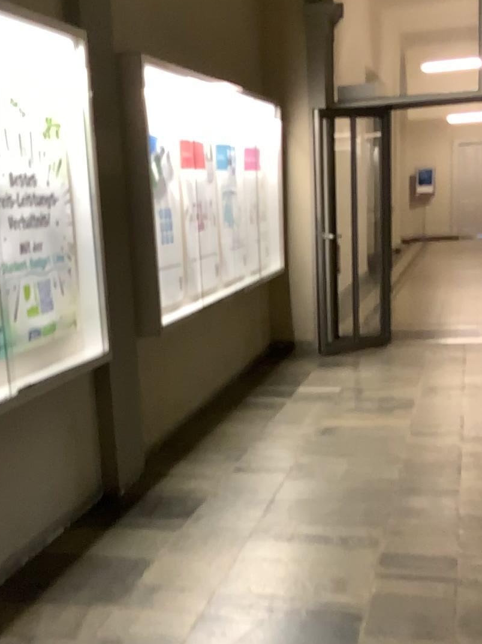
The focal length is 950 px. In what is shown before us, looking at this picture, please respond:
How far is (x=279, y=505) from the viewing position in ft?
14.6

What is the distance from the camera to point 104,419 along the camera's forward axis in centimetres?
466

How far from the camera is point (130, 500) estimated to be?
15.4ft

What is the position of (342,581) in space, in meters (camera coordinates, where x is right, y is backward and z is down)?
(0.38, -3.56, 0.98)

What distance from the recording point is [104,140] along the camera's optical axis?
4.68 m

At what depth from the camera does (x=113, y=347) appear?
15.3ft

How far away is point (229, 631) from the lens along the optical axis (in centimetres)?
318

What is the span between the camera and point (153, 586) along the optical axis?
11.8ft

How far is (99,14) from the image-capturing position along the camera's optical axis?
15.4 ft

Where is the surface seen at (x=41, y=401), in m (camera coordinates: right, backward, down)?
(-0.87, -4.10, 0.34)

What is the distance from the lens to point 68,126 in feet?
14.2
